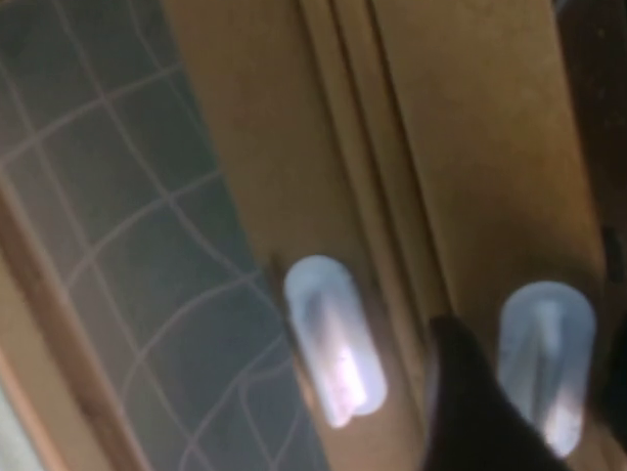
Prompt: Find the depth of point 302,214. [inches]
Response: It's roughly 4.6 inches from the lens.

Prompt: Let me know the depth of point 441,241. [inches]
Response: Maybe 4.3 inches.

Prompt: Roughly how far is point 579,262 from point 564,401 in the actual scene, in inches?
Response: Just about 1.0 inches.

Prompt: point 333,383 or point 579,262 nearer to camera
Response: Point 579,262 is closer.

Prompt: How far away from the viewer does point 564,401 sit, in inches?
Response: I'd estimate 4.2 inches.

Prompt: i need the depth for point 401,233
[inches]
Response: 4.5 inches, roughly.

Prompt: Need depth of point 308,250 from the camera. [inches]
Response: The camera is 4.7 inches from point 308,250.

